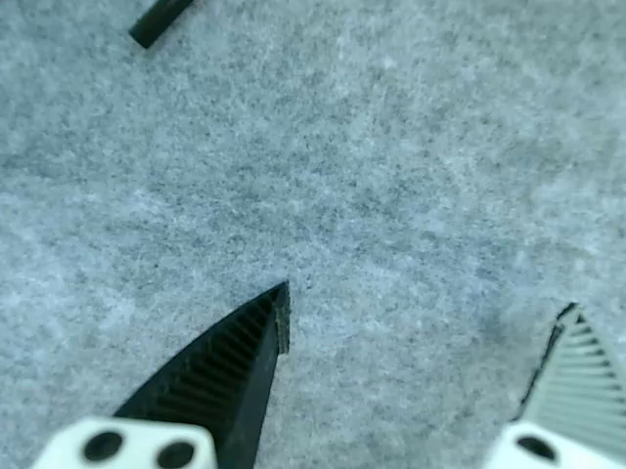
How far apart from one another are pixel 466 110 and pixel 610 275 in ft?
0.194

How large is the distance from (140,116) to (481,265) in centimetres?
9.4

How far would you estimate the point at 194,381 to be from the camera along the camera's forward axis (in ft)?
0.281

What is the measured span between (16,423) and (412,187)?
0.134 m

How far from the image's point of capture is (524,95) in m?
0.104

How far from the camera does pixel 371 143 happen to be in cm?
10.8

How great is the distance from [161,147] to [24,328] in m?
0.065

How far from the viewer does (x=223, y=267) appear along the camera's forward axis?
0.117m

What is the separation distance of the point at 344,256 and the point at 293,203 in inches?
0.76

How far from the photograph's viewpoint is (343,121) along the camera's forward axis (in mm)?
106

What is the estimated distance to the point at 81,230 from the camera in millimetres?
115

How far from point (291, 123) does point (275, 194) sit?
1.8 centimetres

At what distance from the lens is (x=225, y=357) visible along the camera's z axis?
0.093m

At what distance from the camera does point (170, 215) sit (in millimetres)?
113

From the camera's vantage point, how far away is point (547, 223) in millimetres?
113

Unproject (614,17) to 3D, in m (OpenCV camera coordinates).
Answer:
(0.069, -0.050, 0.100)

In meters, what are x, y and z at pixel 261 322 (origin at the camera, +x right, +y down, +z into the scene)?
(-0.012, 0.021, 0.105)

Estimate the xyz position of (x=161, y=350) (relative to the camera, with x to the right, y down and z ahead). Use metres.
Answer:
(-0.042, 0.032, 0.123)
